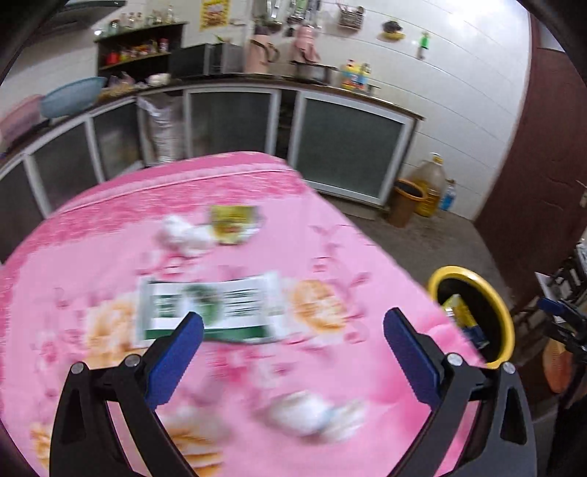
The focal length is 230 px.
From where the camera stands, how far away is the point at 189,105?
107.9 cm

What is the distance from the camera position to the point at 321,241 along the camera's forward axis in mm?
361

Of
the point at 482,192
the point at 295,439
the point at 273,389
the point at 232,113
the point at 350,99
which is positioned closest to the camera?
the point at 295,439

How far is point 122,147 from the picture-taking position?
3.733ft

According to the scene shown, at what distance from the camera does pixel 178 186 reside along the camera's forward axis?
0.421 metres

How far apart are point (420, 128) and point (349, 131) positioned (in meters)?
0.816

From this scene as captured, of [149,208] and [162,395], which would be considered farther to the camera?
[149,208]

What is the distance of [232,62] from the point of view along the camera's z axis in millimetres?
1108

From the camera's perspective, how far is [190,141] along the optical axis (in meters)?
1.254

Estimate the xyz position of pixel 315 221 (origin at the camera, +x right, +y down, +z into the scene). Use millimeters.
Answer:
(39, -49, 397)

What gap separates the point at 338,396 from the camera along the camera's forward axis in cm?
19.1

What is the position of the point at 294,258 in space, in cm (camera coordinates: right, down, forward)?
(0.1, 1.2, 32.6)

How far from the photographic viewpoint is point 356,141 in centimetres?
107.8

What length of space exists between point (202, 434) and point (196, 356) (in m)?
0.084

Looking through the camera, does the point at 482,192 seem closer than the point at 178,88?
No

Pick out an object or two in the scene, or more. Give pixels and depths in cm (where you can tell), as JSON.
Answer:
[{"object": "yellow packet", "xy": [235, 224], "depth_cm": 32.6}, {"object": "crumpled white tissue", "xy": [312, 411], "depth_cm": 15.0}, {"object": "green-and-white wrapper", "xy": [209, 308], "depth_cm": 22.6}, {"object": "dark red door", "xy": [543, 165]}, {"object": "pink tablecloth", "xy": [110, 235], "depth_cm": 29.7}]

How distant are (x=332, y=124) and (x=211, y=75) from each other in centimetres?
87.6

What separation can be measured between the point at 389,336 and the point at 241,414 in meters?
0.158
